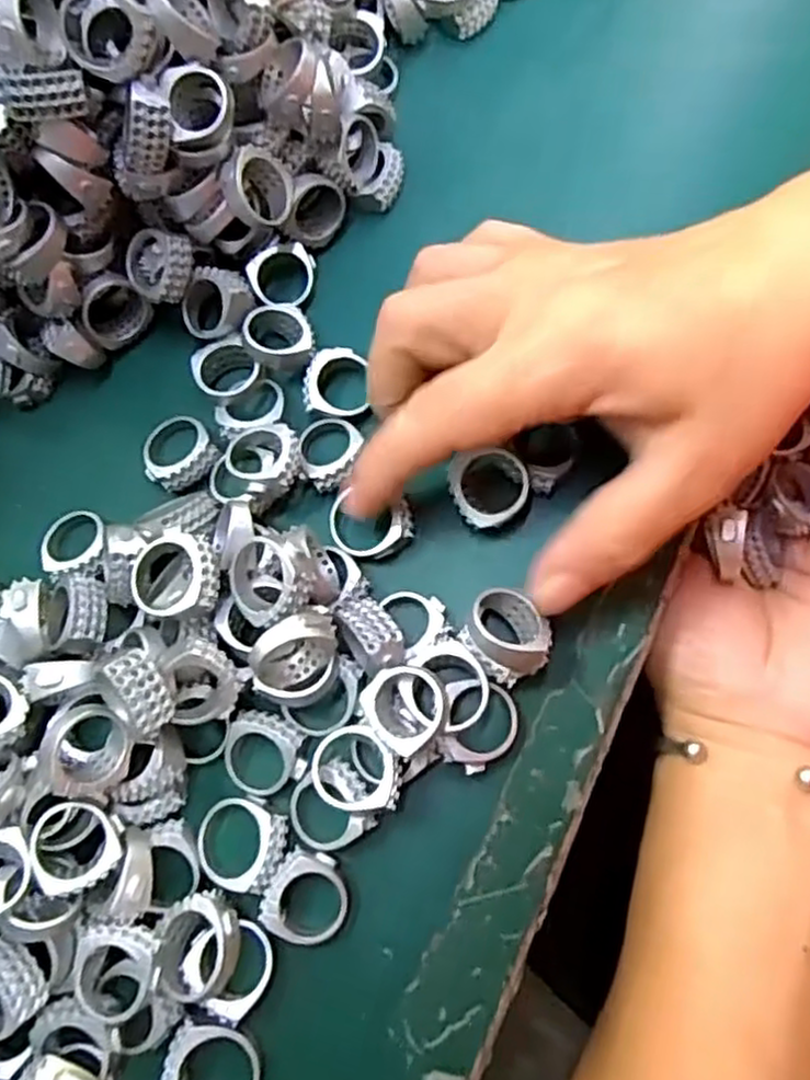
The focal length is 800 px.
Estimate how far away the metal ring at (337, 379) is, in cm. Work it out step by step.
Endpoints: (336, 347), (336, 418)
Real span ≈ 2.3 cm
Span in the image = 418 - 347 = 71 px
Depth = focal length · real span / span in the image = 800 · 2.3 / 71 = 25.9 cm
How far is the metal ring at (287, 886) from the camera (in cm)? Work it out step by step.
Endpoints: (303, 850), (303, 947)
Real span ≈ 2.6 cm
Span in the image = 947 - 850 = 97 px
Depth = focal length · real span / span in the image = 800 · 2.6 / 97 = 21.4 cm
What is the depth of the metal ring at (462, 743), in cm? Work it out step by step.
Endpoints: (508, 692), (446, 761)
Real span ≈ 2.6 cm
Span in the image = √((508 - 446)² + (761 - 692)²) = 93 px
Depth = focal length · real span / span in the image = 800 · 2.6 / 93 = 22.4 cm
